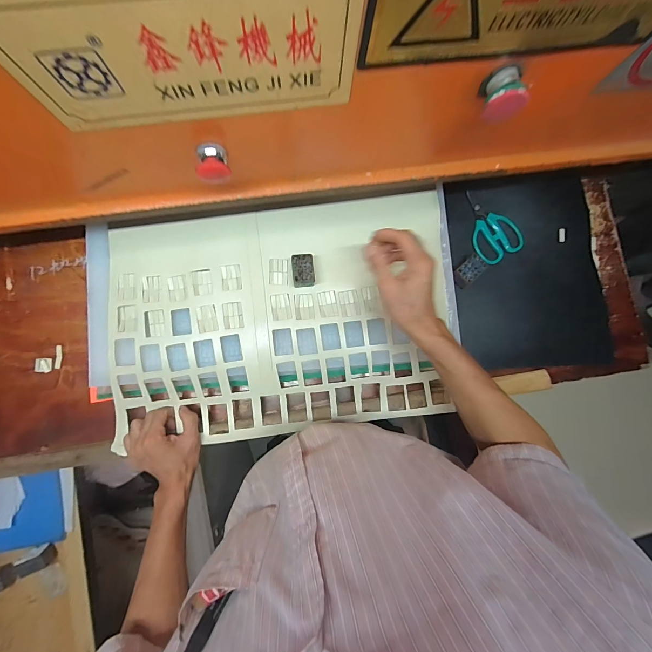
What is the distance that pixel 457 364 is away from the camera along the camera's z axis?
1.333 feet

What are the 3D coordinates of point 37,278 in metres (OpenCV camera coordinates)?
(-0.497, -0.081, 0.556)

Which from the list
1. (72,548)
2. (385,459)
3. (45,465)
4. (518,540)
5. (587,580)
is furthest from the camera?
(72,548)

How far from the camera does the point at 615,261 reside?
0.615 m

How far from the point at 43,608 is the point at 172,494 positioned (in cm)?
57.5

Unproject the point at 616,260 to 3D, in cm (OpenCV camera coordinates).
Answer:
(55.2, -12.4, 61.5)

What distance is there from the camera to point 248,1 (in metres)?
0.222

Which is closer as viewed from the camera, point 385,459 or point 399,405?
point 385,459

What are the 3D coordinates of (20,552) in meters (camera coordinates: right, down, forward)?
(-0.686, 0.508, 0.720)

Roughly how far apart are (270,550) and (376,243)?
0.367m

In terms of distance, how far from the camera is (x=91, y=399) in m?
0.536

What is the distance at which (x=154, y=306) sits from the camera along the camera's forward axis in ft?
1.704

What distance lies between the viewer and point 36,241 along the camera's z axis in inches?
22.24

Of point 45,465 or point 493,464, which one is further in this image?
point 45,465

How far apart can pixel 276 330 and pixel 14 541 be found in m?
0.792

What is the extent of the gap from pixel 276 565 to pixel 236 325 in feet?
1.112

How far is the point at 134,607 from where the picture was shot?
39.2 cm

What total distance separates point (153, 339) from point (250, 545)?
0.345 meters

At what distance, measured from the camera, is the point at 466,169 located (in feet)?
1.577

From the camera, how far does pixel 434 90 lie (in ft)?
1.496

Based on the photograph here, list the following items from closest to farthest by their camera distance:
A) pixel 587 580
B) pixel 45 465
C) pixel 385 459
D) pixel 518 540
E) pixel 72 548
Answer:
pixel 587 580 < pixel 518 540 < pixel 385 459 < pixel 45 465 < pixel 72 548

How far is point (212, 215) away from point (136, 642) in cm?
56.7
